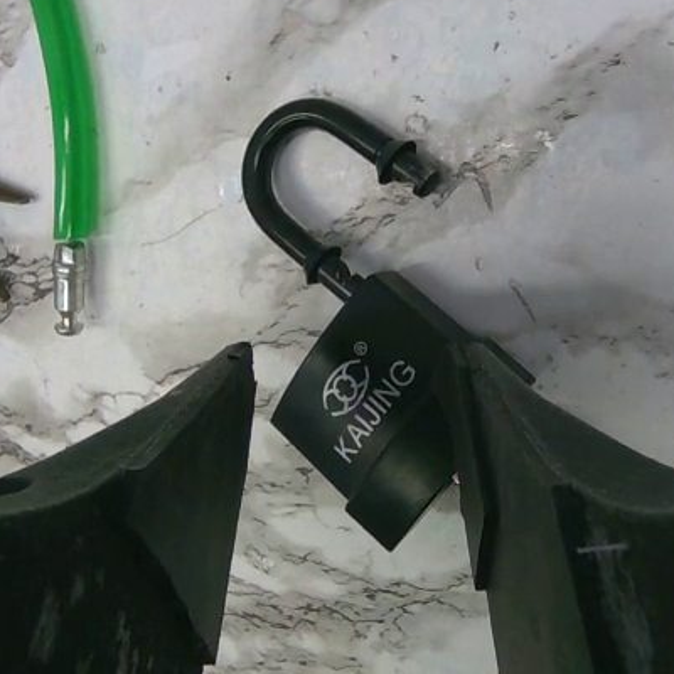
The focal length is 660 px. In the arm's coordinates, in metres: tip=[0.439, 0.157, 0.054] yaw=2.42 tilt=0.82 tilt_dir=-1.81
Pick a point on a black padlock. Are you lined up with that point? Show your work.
Black padlock: pixel (359, 411)
Spot straight below the gripper: (381, 346)
Gap right in the image ≈ -0.005 m
Gap up in the image ≈ -0.017 m
Image right, in the arm's axes = (cos(yaw), sin(yaw)) = (cos(2.42), sin(2.42)) = (-0.751, 0.661)
Image up, in the arm's axes = (-sin(yaw), cos(yaw)) = (-0.661, -0.751)
Move = gap right * image right + gap up * image up = -0.005 * (-0.751, 0.661) + (-0.017) * (-0.661, -0.751) = (0.015, 0.009) m
Target = tip + move = (0.439, 0.157) + (0.015, 0.009) = (0.454, 0.166) m
Length of the move = sqrt(0.015^2 + 0.009^2) = 0.017 m
Lined up (within 0.02 m)? 0.017 < 0.02, so yes
